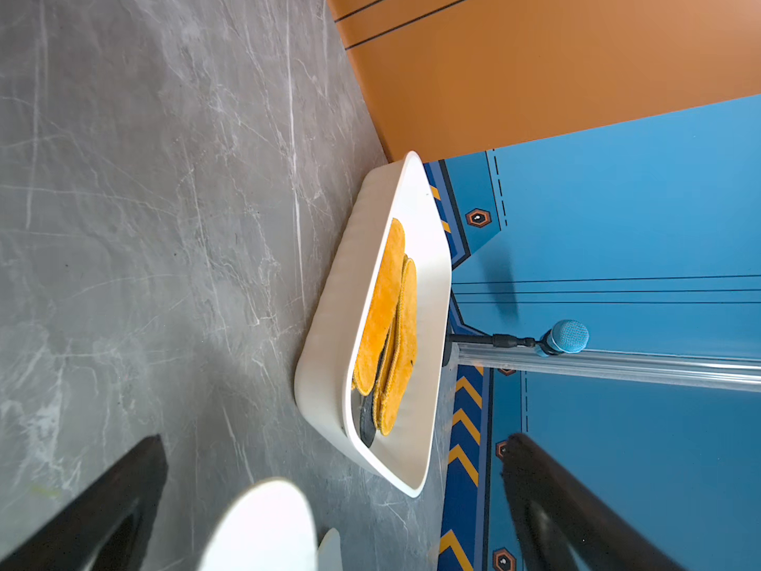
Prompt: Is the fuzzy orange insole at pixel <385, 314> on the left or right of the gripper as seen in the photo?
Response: I'm going with right.

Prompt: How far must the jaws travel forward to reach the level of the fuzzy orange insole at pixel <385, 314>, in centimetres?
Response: Something like 26.8 centimetres.

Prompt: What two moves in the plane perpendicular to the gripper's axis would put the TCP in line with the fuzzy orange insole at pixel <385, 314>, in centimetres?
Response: Move 5.4 centimetres to the right and 14.9 centimetres down.

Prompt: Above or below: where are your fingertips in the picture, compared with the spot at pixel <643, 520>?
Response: The fingertips appear above the spot at pixel <643, 520> in the picture.

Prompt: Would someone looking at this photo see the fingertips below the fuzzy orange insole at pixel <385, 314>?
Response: Yes.

